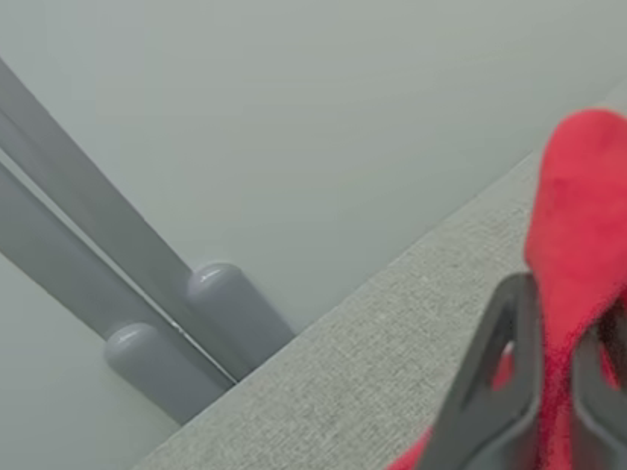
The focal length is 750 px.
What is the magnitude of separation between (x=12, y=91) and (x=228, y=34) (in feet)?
0.406

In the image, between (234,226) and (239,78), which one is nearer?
(239,78)

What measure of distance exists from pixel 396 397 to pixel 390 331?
37 mm

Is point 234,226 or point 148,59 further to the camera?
point 234,226

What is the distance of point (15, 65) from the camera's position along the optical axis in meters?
0.471

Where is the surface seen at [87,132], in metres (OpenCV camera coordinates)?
(-0.130, -0.061, 0.500)

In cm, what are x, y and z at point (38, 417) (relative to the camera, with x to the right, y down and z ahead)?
(-18.3, 12.7, 57.7)

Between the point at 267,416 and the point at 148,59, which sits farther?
the point at 148,59

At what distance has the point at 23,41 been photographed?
1.528 ft

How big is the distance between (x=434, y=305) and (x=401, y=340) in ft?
0.063

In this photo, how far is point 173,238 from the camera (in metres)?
0.552

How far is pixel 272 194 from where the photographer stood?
1.849 feet

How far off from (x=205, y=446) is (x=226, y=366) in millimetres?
317

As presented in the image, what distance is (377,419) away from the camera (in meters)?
0.254

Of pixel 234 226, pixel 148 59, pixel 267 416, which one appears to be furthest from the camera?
pixel 234 226

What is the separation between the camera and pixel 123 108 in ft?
1.646

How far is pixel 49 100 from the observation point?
0.485 meters

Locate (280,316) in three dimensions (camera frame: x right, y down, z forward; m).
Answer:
(-0.024, 0.063, 0.603)

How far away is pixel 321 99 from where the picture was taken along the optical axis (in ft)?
1.780

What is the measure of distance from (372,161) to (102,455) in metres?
0.299

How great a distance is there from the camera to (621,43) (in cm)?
61.6

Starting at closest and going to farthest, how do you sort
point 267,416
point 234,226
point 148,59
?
1. point 267,416
2. point 148,59
3. point 234,226

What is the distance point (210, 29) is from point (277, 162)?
0.333ft
